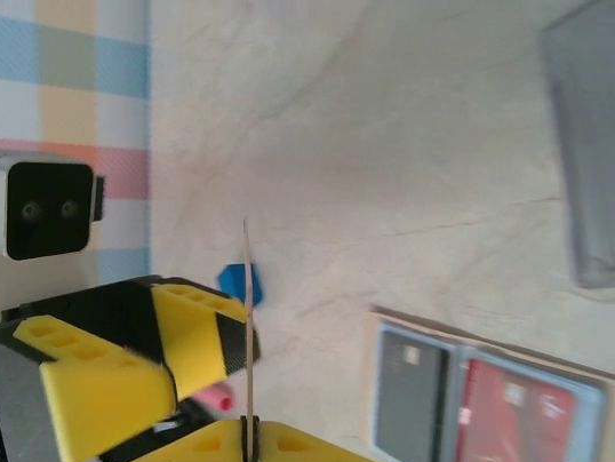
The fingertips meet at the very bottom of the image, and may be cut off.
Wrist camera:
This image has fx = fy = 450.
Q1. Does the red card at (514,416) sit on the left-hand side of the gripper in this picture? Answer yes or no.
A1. No.

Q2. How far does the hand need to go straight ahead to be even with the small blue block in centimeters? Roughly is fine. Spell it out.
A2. Thirty-three centimetres.

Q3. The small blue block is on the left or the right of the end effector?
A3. Left.

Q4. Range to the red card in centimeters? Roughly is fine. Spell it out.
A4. Twenty-three centimetres.

